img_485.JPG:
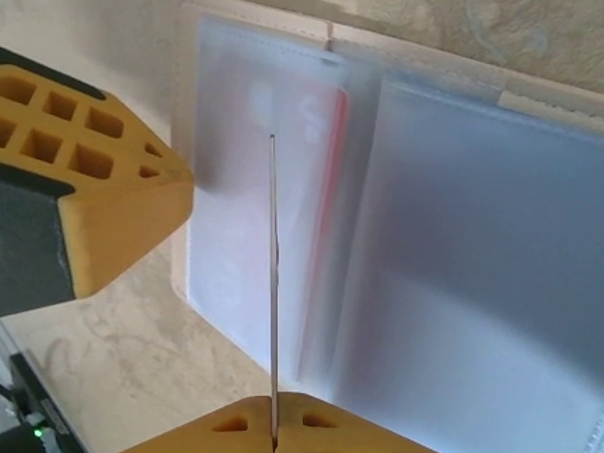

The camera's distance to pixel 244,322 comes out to 17cm.
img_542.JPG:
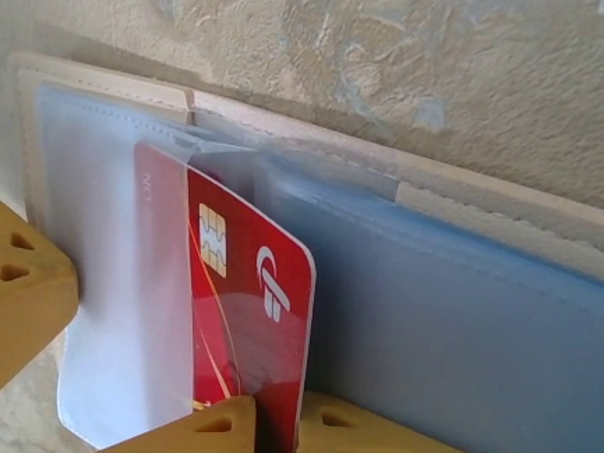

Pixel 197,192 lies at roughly 9cm from the camera.
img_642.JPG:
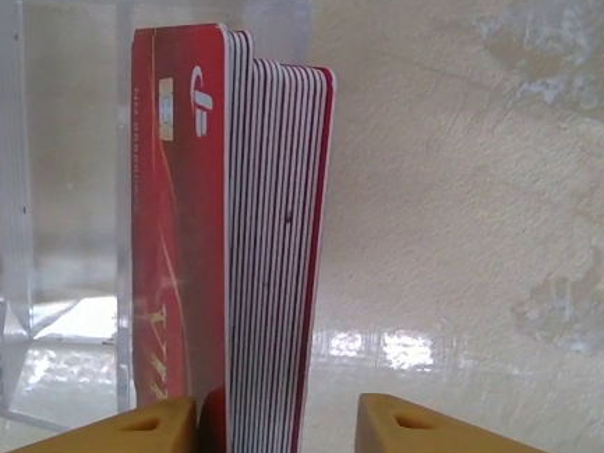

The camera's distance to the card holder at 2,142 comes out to 16cm.
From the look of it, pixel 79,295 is 18cm from the camera.
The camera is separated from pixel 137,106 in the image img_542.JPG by 11cm.
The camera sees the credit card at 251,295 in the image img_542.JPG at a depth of 8cm.
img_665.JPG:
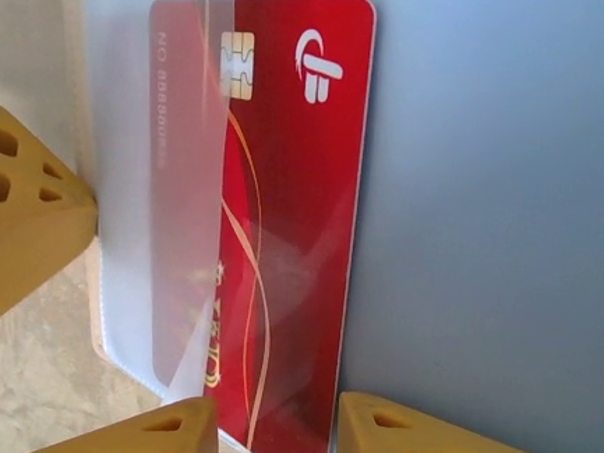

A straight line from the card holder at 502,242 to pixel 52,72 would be 14cm long.
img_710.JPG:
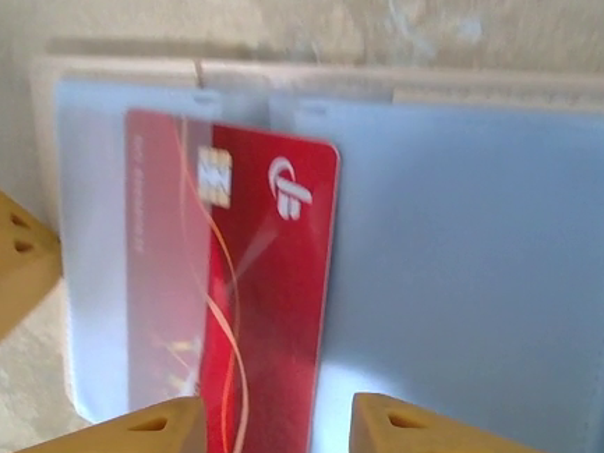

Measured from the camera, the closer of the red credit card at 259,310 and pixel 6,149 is the red credit card at 259,310.
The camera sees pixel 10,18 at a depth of 15cm.
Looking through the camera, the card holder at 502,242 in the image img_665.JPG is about 8cm away.
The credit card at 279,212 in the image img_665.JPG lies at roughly 9cm from the camera.
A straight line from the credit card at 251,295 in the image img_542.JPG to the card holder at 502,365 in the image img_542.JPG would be 4cm long.
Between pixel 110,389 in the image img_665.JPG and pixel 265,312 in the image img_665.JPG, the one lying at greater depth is pixel 110,389 in the image img_665.JPG.
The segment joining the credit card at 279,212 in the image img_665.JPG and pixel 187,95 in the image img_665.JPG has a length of 3cm.
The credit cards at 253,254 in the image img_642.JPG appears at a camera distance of 8cm.
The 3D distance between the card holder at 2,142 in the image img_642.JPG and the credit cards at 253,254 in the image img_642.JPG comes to 12cm.
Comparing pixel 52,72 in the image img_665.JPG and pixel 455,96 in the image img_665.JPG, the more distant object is pixel 52,72 in the image img_665.JPG.
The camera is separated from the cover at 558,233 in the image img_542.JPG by 6cm.
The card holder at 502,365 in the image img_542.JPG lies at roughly 7cm from the camera.
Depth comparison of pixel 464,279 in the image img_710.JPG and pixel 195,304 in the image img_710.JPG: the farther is pixel 195,304 in the image img_710.JPG.
